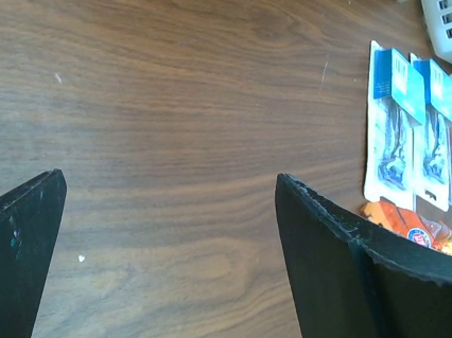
Judging by eye, the orange snack packet at x=435, y=235 is 42.3 cm from the camera.
Centering the tool tip on the orange snack packet at x=435, y=235 calls for a sideways translation of 26.1 cm right.
